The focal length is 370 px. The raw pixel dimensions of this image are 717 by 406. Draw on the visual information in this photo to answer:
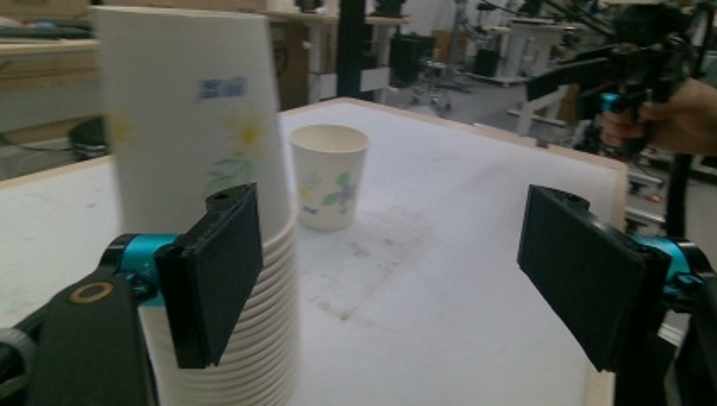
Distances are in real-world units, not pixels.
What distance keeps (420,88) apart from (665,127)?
3.70 metres

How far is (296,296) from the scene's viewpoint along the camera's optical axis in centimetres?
17.9

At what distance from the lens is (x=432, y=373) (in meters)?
0.21

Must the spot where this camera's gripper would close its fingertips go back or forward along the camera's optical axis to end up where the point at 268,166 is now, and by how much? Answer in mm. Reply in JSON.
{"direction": "forward", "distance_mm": 21}

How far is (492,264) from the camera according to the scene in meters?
0.31

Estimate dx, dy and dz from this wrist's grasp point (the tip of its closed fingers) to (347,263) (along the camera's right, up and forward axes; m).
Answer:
(-0.019, -0.041, 0.184)

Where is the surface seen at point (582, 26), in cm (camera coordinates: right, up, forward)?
(87.0, 68.6, 141.4)

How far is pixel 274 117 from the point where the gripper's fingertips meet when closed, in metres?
0.06

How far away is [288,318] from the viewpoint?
0.568 feet

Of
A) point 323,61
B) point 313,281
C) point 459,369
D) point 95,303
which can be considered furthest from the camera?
point 323,61

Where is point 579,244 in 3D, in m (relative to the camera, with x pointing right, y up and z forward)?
(0.048, -0.009, 0.079)

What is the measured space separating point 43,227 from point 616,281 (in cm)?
40.0

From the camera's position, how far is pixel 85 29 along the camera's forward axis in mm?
1384

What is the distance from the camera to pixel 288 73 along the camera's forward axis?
2.68 m

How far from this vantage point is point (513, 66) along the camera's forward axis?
4.93 meters

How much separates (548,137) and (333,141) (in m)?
2.82

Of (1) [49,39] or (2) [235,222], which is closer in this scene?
(2) [235,222]

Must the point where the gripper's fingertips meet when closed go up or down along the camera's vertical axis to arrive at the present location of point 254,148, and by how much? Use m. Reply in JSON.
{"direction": "up", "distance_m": 0.026}

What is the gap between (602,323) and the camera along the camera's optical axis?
0.07m

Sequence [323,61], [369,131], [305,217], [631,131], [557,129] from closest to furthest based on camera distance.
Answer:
[305,217]
[631,131]
[369,131]
[323,61]
[557,129]

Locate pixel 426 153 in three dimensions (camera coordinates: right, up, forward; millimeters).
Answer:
(99, 72, 533)

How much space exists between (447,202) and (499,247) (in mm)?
88

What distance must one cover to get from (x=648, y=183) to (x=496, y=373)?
94.85 inches

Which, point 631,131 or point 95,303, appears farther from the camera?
point 631,131

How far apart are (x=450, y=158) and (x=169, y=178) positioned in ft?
1.47

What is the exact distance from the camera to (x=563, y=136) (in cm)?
282.4
